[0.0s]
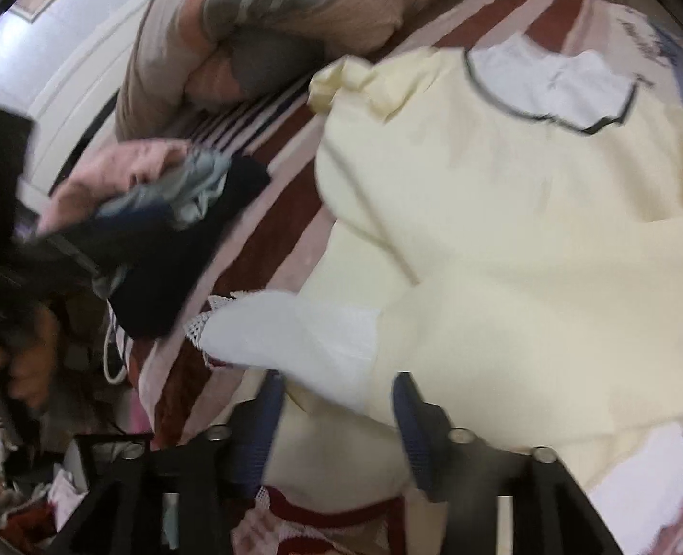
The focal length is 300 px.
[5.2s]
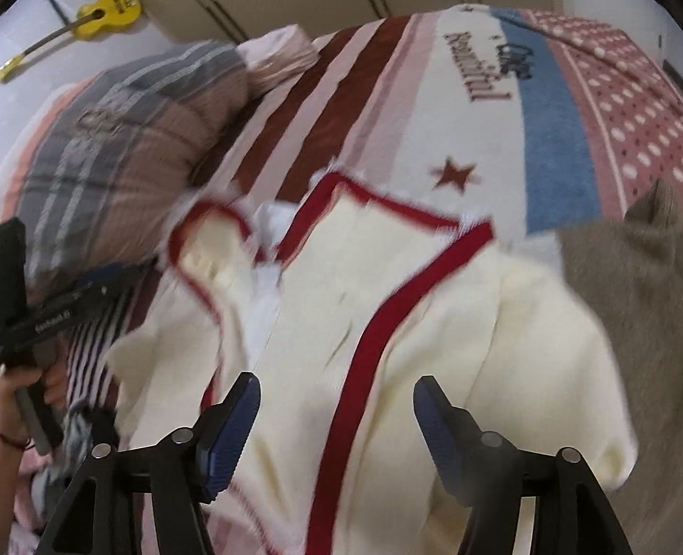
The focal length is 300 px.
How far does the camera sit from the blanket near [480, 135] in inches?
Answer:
approximately 10.7 inches
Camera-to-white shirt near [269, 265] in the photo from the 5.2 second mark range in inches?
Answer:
approximately 11.0 inches
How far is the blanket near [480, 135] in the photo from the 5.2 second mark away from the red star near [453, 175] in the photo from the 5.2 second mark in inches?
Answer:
approximately 2.7 inches
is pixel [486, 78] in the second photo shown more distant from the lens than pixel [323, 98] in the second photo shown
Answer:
nope
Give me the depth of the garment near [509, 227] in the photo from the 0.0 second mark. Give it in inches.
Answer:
approximately 7.3 inches
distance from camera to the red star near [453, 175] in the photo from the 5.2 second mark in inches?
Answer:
approximately 10.4 inches
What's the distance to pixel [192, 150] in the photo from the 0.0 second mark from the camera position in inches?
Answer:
approximately 12.1 inches
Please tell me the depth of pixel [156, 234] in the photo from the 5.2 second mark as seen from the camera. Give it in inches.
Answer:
approximately 16.2 inches
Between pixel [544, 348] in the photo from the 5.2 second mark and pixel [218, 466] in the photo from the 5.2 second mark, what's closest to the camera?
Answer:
pixel [218, 466] in the photo from the 5.2 second mark
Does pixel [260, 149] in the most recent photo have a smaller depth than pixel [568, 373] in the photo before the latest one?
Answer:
nope
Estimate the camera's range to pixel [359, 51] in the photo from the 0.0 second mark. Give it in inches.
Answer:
approximately 15.9 inches
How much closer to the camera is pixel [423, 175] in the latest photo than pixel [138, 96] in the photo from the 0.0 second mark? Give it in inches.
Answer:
6.3 inches
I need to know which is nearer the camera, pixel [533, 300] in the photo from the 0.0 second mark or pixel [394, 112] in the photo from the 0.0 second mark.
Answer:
pixel [533, 300] in the photo from the 0.0 second mark
